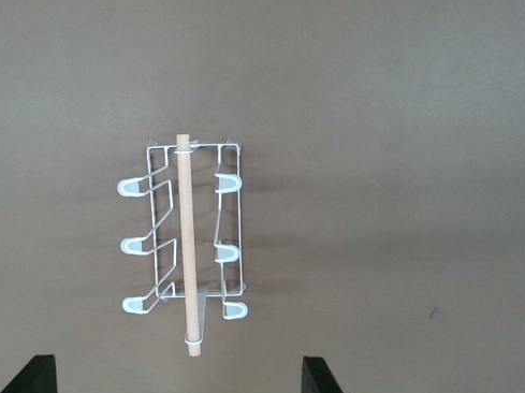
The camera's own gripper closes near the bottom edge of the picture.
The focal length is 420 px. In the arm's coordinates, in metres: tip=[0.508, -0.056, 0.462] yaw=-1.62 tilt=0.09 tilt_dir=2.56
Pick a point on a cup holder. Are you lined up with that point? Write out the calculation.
Cup holder: at (186, 236)
Spot straight below the gripper: (211, 216)
Offset right in the picture ≈ -0.023 m
Offset up in the picture ≈ 0.003 m
Picture right, in the arm's axes = (cos(yaw), sin(yaw)) = (cos(-1.62), sin(-1.62)) = (-0.049, -0.999)
Picture up, in the arm's axes = (-sin(yaw), cos(yaw)) = (0.999, -0.049)
Move = offset right * picture right + offset up * picture up = -0.023 * (-0.049, -0.999) + 0.003 * (0.999, -0.049) = (0.004, 0.023) m
New position = tip + move = (0.508, -0.056) + (0.004, 0.023) = (0.512, -0.033) m
Distance to move = sqrt(0.004^2 + 0.023^2) = 0.023 m
Lined up (within 0.02 m)? 0.023 >= 0.02, so no
